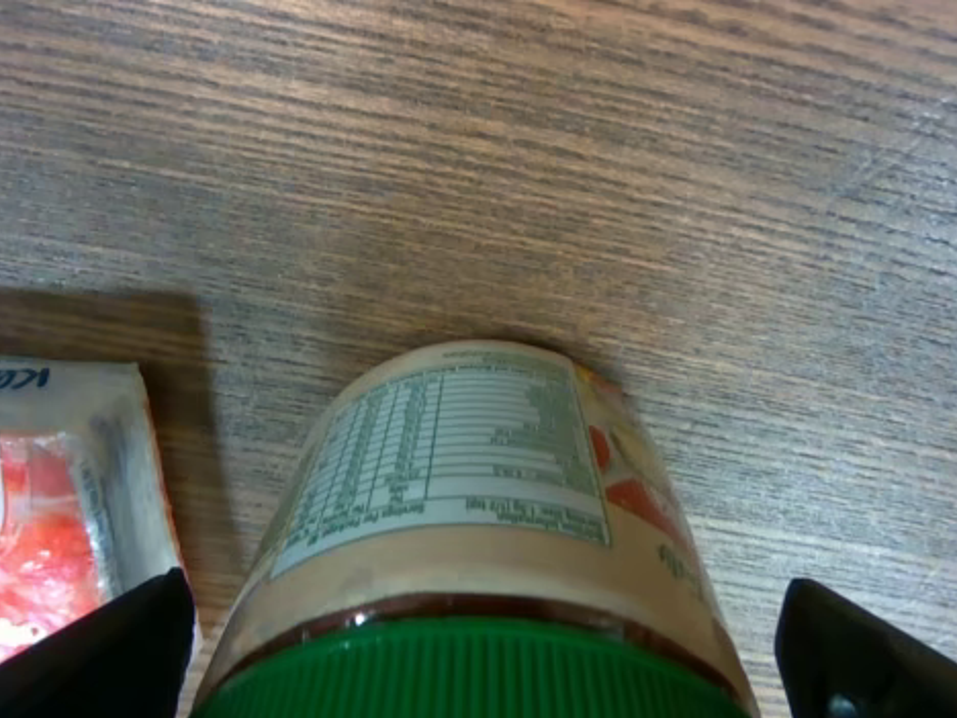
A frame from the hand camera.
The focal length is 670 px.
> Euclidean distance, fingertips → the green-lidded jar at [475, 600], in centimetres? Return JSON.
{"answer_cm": 3.7}
